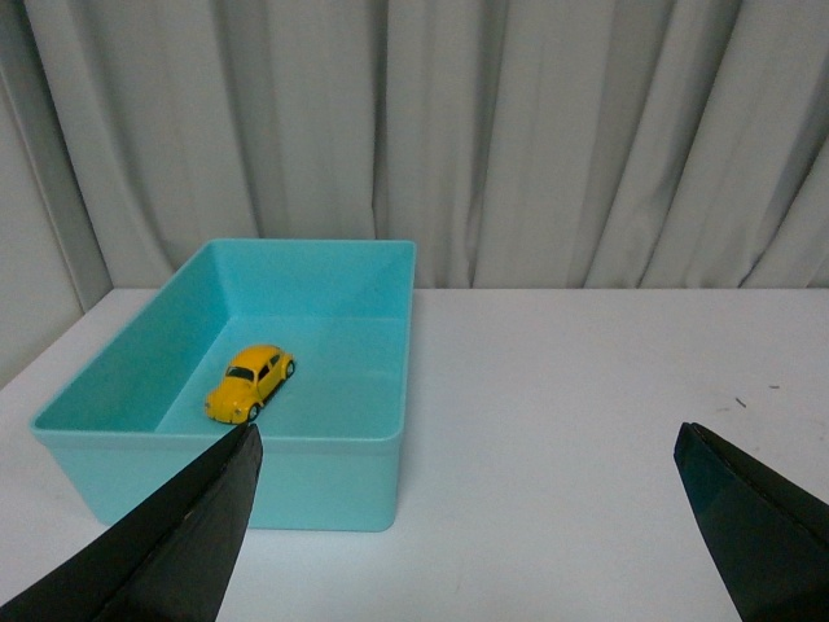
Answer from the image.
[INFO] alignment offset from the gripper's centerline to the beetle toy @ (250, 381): left 152 millimetres and down 206 millimetres
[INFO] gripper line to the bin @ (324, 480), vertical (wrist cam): down 187 millimetres
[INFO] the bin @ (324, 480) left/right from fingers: left 66 millimetres
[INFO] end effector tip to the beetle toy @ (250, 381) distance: 386 millimetres
